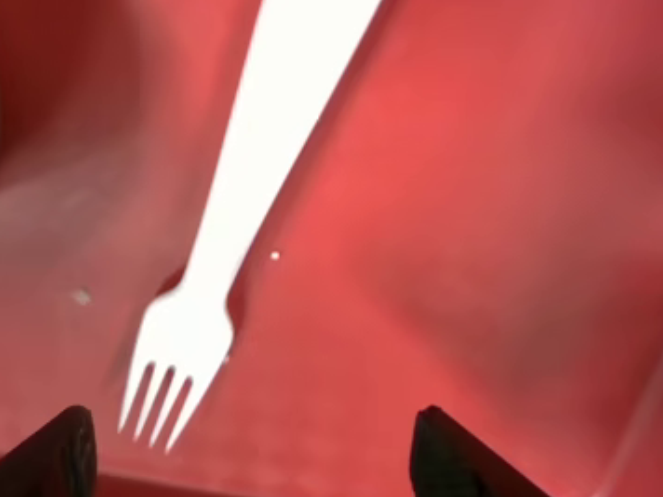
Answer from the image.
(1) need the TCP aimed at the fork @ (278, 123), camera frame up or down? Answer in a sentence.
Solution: In my own camera frame, to point at the fork @ (278, 123) I have to go up.
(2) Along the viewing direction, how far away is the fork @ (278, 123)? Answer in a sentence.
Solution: From the viewpoint of this photo, the fork @ (278, 123) is 13.0 centimeters away.
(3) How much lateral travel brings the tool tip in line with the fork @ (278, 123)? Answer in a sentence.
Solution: The left-right offset of the fork @ (278, 123) with respect to the end effector is 0.5 centimeters right.
